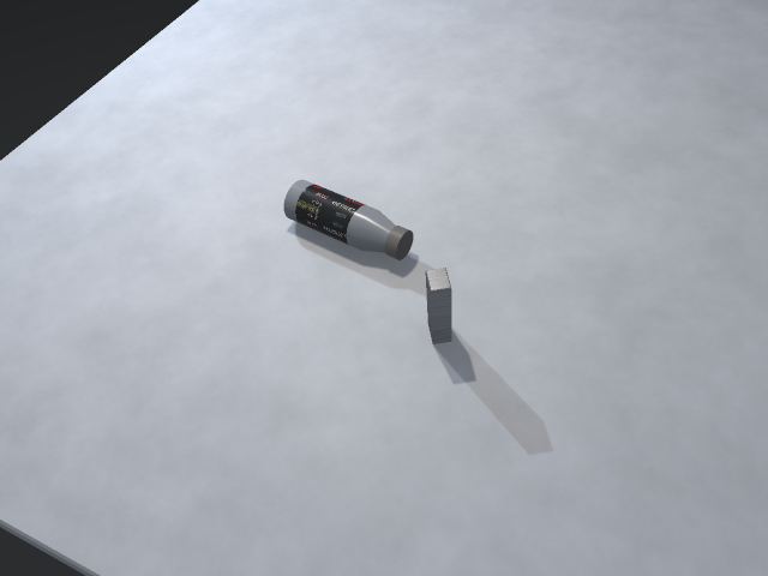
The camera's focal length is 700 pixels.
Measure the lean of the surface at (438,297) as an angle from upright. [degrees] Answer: 1°.
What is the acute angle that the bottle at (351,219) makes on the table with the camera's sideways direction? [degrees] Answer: 34°.
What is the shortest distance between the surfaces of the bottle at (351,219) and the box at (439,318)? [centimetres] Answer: 7 cm.
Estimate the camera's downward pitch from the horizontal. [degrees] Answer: 49°.
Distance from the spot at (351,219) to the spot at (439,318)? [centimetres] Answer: 14 cm.
